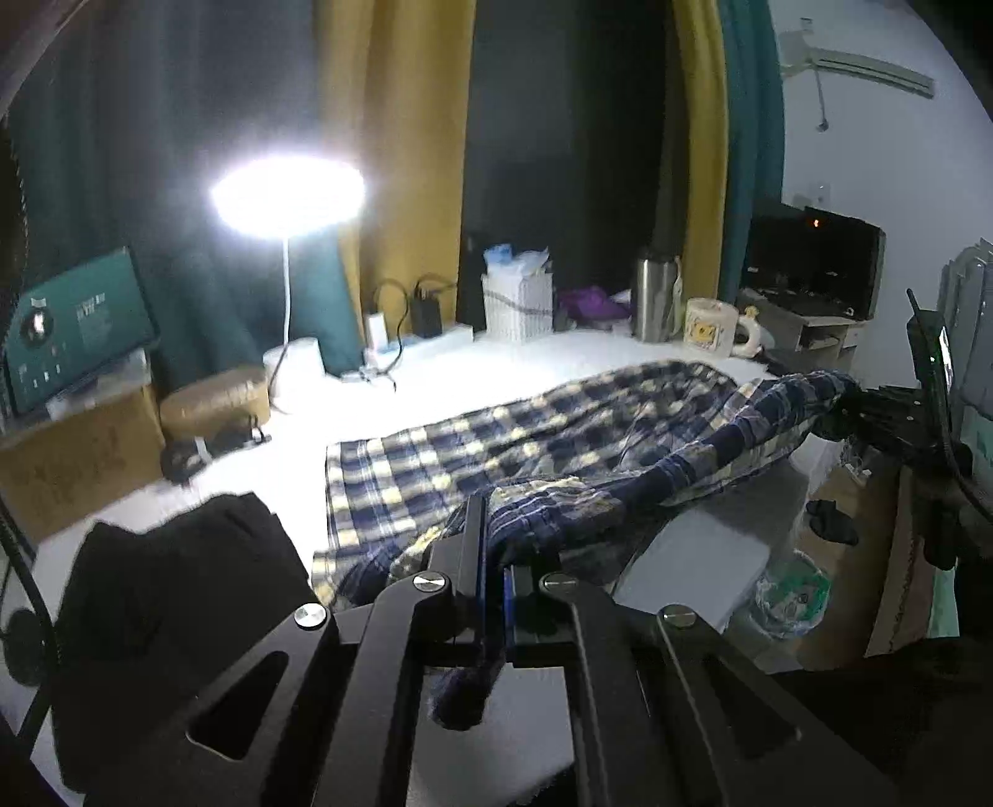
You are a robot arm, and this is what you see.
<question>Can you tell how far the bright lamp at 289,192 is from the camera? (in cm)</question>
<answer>30.9 centimetres, roughly.</answer>
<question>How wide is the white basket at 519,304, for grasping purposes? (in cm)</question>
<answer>My estimate is 12.0 centimetres.</answer>
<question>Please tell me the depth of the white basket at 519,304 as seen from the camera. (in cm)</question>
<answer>Maybe 61.8 centimetres.</answer>
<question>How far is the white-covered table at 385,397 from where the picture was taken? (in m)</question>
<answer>0.506 metres.</answer>
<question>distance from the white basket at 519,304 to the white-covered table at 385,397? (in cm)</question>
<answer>Close to 27.2 centimetres.</answer>
